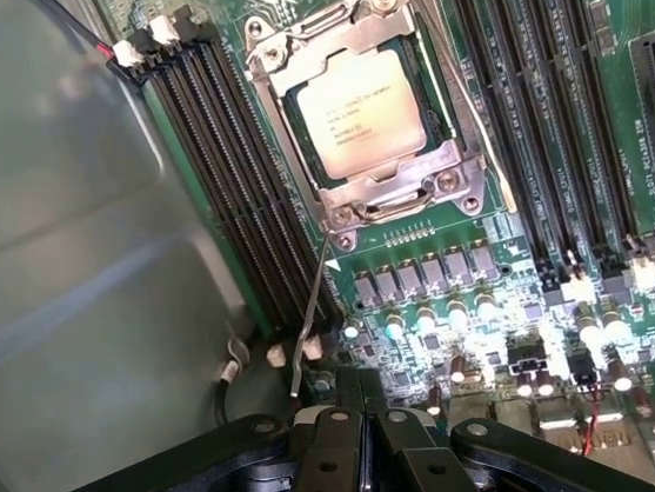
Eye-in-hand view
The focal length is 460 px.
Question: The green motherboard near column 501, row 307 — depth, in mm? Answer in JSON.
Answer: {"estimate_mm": 201}

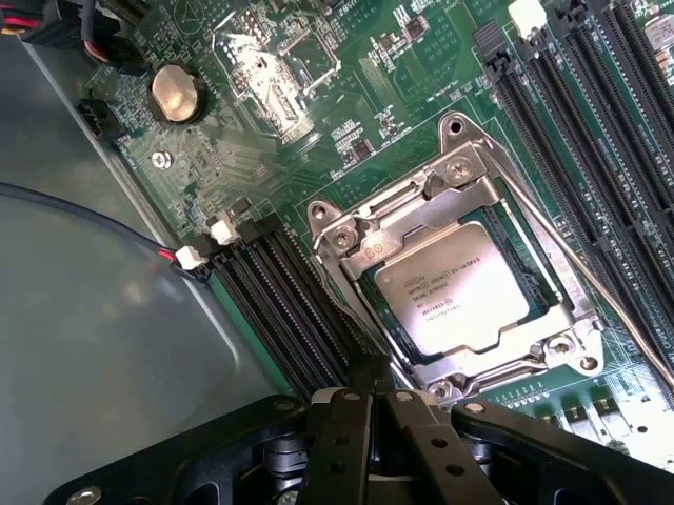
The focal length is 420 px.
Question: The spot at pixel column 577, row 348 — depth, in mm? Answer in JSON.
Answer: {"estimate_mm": 141}

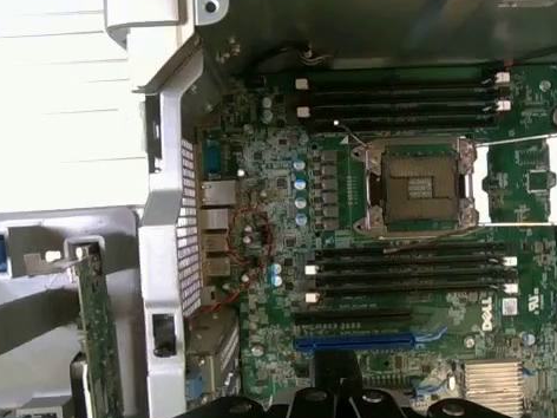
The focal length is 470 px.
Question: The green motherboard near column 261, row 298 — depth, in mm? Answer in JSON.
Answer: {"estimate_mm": 362}

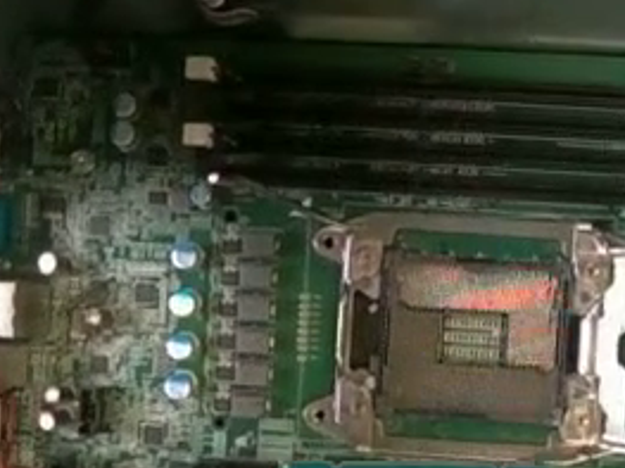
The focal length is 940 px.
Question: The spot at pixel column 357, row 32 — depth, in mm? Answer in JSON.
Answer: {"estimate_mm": 302}

